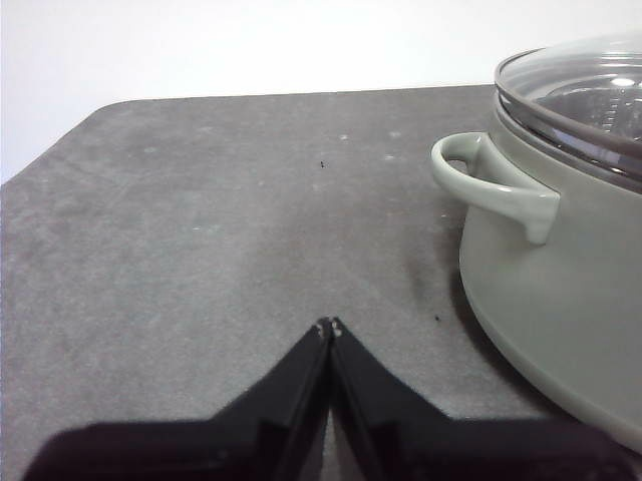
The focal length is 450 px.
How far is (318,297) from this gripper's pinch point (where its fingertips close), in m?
0.187

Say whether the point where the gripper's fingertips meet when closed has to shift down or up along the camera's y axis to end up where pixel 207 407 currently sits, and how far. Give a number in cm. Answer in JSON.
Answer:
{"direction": "down", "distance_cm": 6.4}

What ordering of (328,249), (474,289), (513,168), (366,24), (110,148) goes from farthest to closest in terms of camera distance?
(366,24) > (110,148) > (328,249) > (474,289) > (513,168)

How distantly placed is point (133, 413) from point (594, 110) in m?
0.332

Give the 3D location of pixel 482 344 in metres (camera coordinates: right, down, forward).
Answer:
(0.093, 0.063, 0.277)

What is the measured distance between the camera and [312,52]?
2.319 feet

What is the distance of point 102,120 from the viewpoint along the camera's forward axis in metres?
0.670

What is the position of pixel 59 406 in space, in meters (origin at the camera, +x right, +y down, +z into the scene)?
(-0.149, 0.092, 0.254)

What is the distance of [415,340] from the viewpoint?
11.13 inches

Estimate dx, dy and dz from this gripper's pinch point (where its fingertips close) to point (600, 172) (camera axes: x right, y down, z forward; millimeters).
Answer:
(100, -52, 37)

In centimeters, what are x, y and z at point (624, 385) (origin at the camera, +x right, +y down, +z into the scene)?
(12.0, 5.9, 18.6)

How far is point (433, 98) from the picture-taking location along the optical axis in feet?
2.221

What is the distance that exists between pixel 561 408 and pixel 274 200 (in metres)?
0.293

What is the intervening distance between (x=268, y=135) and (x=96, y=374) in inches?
15.14

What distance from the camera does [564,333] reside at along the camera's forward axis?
0.656ft

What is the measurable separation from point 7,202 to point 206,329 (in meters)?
0.311

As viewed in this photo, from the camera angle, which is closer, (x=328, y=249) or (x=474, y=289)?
(x=474, y=289)

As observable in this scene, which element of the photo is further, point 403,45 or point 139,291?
point 403,45

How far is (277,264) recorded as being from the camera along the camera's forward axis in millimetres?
354

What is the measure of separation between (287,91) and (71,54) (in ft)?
1.098

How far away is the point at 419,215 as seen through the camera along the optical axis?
403 millimetres

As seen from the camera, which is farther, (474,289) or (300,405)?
(474,289)

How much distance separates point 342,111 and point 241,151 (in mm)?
183

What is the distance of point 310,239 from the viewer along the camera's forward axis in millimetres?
379

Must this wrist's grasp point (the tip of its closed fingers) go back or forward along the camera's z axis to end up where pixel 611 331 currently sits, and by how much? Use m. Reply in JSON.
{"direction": "forward", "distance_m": 0.049}

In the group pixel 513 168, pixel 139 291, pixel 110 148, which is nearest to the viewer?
pixel 513 168

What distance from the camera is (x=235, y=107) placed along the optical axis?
2.263 ft
